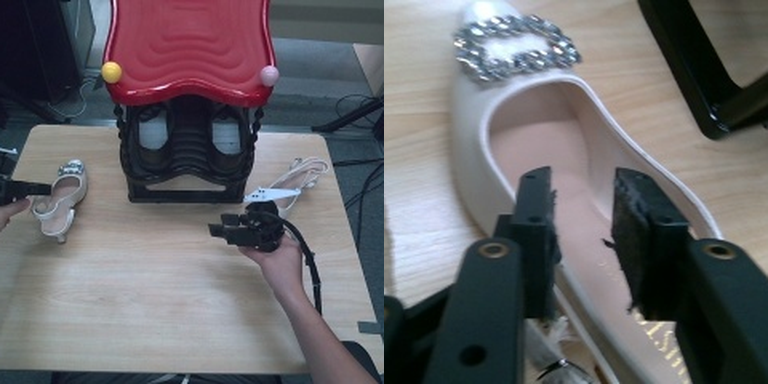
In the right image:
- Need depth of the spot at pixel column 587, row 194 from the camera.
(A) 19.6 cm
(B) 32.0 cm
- (A)
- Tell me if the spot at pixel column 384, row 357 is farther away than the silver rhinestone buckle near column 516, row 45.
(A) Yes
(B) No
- (B)
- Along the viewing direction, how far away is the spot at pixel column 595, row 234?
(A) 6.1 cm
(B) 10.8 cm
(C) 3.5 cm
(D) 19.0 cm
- (D)
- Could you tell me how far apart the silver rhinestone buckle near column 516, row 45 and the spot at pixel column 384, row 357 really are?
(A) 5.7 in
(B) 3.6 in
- (A)
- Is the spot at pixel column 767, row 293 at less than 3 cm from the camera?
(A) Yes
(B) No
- (B)
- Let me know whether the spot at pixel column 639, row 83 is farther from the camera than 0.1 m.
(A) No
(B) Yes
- (B)
